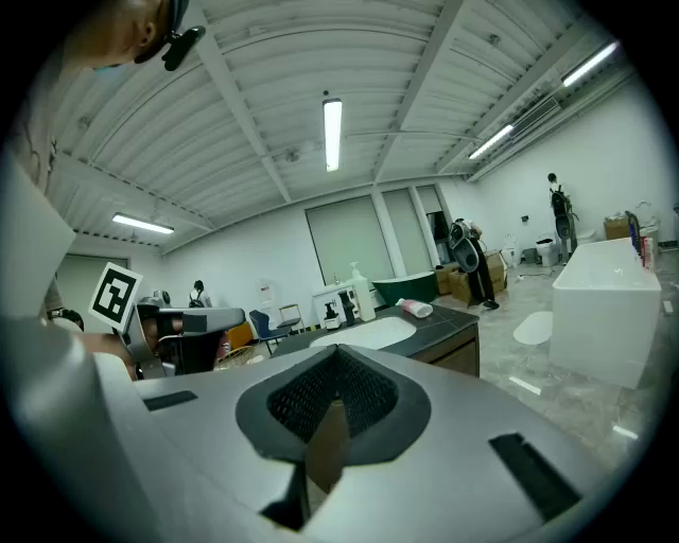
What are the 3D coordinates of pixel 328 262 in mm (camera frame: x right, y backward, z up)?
(-238, -3443, 137)

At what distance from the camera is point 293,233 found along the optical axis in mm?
3376

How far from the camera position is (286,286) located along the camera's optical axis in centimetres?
328.4

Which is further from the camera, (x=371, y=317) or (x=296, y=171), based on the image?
(x=296, y=171)

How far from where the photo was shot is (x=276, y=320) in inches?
117.37

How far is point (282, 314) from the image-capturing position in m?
2.909

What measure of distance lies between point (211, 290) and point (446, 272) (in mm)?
5044

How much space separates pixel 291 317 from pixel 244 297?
48.76 inches

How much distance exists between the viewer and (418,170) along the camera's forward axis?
3.296 metres

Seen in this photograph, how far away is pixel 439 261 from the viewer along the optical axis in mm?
3461

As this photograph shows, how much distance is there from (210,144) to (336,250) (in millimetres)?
2847

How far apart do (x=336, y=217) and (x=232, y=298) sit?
296.9 cm

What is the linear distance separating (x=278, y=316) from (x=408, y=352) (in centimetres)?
302.3

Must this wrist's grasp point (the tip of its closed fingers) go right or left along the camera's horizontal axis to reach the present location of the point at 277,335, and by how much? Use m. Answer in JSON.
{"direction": "left", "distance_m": 0.871}

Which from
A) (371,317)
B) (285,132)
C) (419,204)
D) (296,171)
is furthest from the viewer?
(419,204)

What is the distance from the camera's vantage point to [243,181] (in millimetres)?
2287

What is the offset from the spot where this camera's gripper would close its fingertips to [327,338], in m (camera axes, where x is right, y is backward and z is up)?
(-0.052, -0.645, -0.293)

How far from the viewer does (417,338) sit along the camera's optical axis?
0.475 meters

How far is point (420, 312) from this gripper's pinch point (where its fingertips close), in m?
0.634

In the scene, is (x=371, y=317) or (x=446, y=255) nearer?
(x=371, y=317)

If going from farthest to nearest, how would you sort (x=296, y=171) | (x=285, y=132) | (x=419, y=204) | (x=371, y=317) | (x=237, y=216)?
(x=419, y=204), (x=237, y=216), (x=296, y=171), (x=285, y=132), (x=371, y=317)

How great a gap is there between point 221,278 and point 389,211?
4224 mm

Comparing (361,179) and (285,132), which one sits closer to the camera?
(285,132)

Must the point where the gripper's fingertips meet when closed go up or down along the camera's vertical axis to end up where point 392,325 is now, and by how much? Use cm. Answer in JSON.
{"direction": "down", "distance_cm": 19.7}

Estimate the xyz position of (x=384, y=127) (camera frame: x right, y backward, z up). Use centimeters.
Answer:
(69.1, -193.6, 215.9)

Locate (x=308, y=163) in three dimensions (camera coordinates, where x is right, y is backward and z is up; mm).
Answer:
(-529, -2419, 1786)

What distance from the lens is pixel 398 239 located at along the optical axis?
139.77 inches
